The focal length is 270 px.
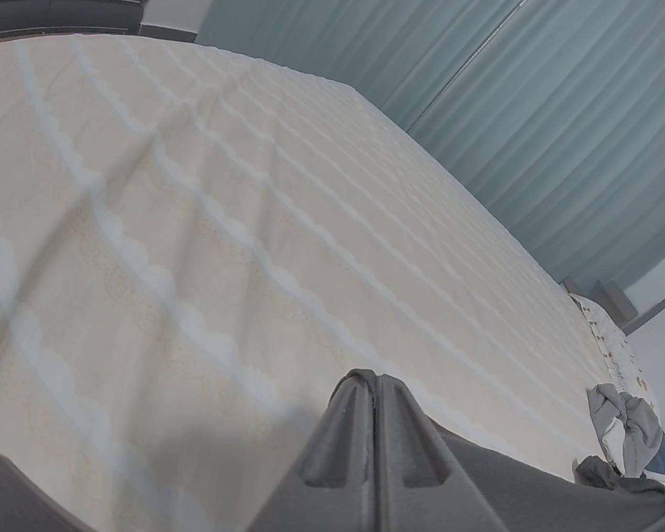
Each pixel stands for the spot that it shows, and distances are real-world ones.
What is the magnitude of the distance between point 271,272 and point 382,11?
61.59 inches

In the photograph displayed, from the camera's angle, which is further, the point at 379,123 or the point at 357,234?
the point at 379,123

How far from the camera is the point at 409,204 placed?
1.573ft

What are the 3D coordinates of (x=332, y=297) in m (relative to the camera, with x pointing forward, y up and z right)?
(0.231, -0.027, 0.000)

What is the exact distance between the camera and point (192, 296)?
16.4 centimetres

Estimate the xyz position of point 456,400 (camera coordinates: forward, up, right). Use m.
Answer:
(0.230, -0.132, 0.115)

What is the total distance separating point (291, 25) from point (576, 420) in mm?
2045

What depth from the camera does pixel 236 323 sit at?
0.171 m

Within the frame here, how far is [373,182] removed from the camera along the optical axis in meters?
0.444

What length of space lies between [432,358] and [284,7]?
1911mm

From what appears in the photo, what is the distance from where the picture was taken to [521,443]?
0.231 m

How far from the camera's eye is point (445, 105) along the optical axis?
3.768ft

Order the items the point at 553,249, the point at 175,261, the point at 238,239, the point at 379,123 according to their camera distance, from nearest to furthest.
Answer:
the point at 175,261 → the point at 238,239 → the point at 379,123 → the point at 553,249

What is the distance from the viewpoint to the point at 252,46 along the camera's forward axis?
1.412 metres

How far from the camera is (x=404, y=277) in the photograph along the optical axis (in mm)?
315

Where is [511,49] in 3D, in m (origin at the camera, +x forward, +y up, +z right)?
(0.878, 1.039, 0.832)

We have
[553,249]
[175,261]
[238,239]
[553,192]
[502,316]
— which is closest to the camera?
[175,261]

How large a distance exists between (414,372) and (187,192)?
9.72 inches

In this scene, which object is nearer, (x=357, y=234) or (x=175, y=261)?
(x=175, y=261)

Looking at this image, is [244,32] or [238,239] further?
[244,32]

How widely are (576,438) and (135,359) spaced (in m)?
0.567

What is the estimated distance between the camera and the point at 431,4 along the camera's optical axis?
3.010ft

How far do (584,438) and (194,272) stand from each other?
61.2 cm
